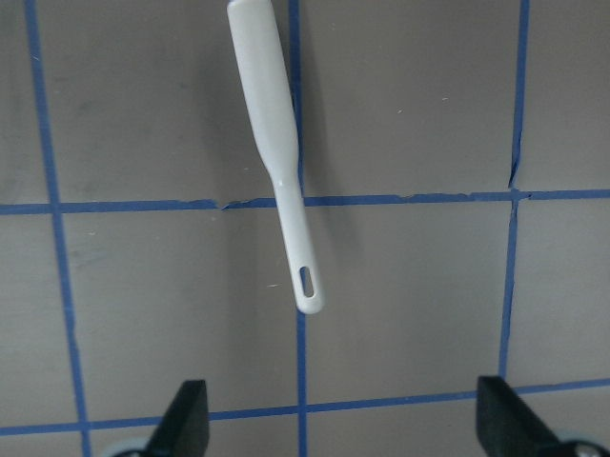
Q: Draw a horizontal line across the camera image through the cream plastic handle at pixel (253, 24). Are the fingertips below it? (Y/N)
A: Y.
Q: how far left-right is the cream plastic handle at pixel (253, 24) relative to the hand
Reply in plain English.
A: Around 6 cm to the left.
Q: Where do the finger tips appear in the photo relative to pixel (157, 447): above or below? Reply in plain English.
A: In the photo, the finger tips are above pixel (157, 447).
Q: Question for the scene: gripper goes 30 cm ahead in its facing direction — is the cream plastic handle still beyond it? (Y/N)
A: N.
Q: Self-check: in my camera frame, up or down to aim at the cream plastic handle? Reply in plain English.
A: Direction: up.
